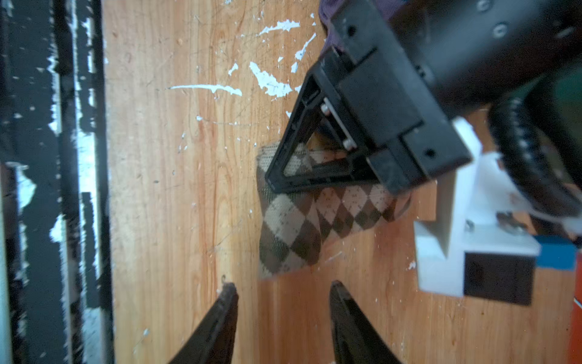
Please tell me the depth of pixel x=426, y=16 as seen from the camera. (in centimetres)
It's about 7.6 centimetres away.
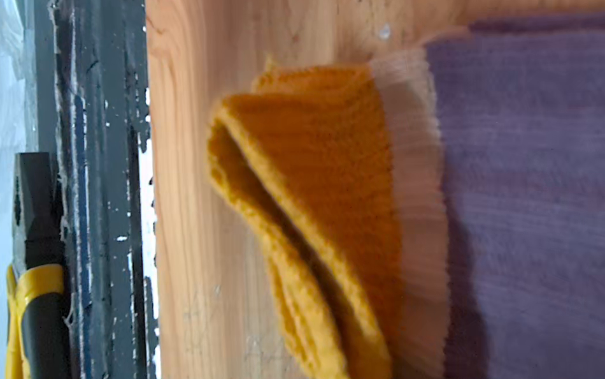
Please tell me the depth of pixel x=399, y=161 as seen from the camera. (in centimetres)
It's about 9.0 centimetres away.
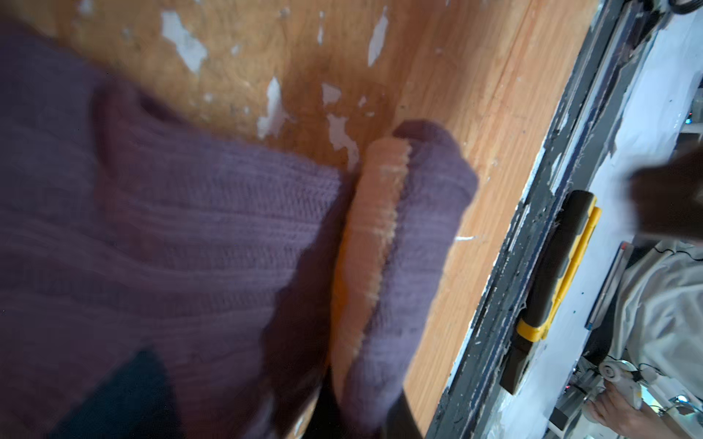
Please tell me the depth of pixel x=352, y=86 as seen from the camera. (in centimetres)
It's about 7.8 centimetres away.
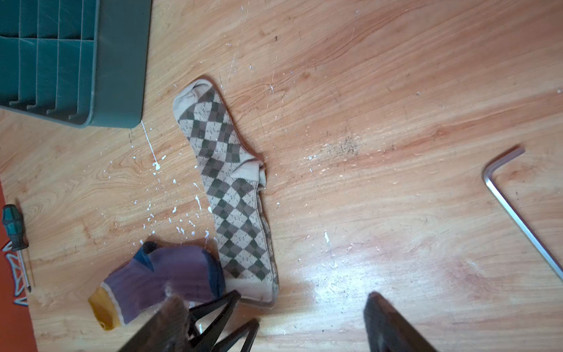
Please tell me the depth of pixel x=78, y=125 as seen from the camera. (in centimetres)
It's about 31.3 centimetres away.
